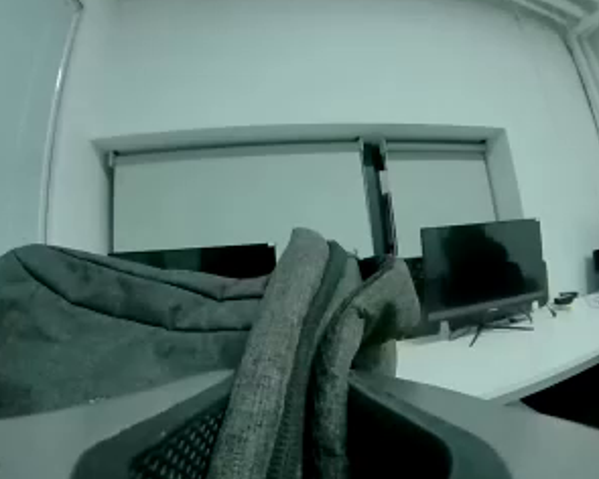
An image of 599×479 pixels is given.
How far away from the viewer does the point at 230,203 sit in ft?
4.620

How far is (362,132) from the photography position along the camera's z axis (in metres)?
1.456

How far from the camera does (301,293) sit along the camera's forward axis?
0.337 feet

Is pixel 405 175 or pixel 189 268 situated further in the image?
pixel 405 175

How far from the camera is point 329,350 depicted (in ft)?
0.320

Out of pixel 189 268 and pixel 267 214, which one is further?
pixel 267 214

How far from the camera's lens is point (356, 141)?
1.516 meters

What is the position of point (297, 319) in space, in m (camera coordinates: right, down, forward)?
(-0.001, 0.026, 0.098)

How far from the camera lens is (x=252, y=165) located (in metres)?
1.442

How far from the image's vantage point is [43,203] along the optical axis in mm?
929

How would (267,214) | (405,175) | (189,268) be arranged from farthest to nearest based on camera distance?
1. (405,175)
2. (267,214)
3. (189,268)

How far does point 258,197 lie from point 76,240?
82.1 cm

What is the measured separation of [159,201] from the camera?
137.3cm

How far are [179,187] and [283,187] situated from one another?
49.5 centimetres

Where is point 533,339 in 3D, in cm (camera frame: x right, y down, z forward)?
(85.0, 37.4, 94.4)

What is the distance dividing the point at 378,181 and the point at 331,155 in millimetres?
292

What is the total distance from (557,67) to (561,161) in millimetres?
786

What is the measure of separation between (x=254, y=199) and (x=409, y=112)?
87.4 centimetres

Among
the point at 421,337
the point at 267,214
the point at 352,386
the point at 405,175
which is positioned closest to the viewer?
the point at 352,386

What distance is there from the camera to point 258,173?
1.440 meters

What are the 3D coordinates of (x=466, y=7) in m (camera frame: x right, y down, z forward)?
(1.104, -1.523, 1.575)

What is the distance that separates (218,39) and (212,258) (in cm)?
111.9
